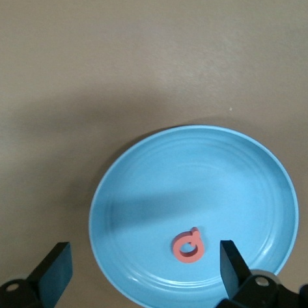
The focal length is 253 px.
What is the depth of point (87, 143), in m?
0.238
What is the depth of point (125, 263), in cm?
25.4
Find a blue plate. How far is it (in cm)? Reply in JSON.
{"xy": [213, 171], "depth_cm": 24.3}
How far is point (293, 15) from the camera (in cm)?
22.0
